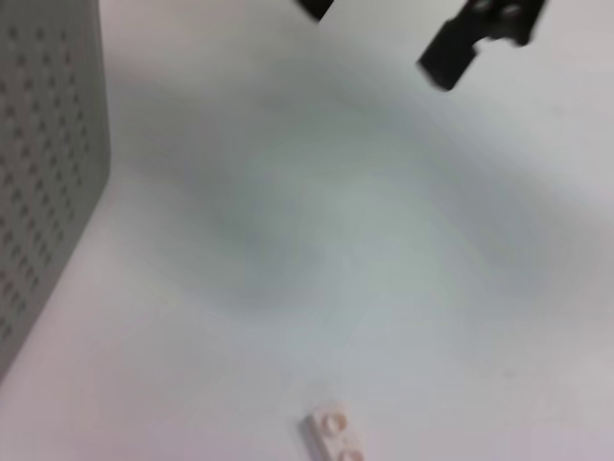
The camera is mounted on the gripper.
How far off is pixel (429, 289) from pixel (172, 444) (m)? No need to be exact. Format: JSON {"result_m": 0.14}
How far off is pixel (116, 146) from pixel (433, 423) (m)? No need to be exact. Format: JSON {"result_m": 0.20}
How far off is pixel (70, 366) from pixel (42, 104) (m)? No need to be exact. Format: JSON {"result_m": 0.12}
